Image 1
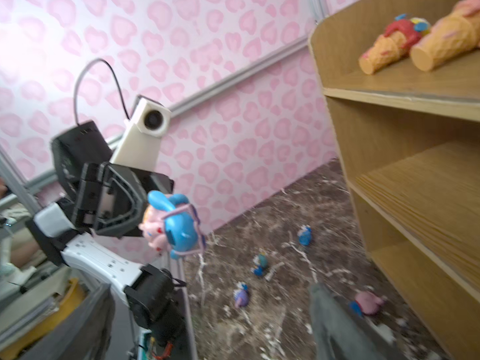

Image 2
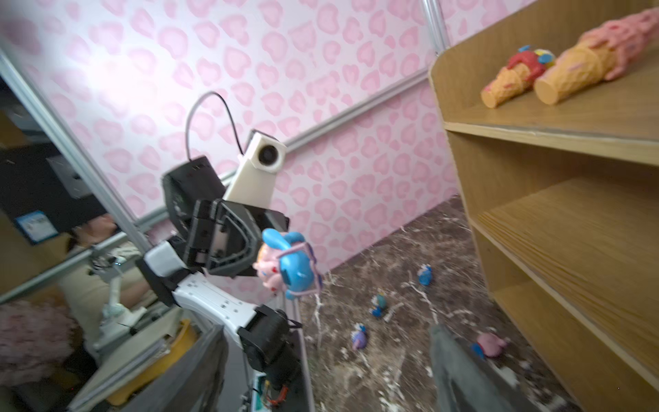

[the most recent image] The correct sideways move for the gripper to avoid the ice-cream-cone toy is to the left.
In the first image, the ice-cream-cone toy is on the right.
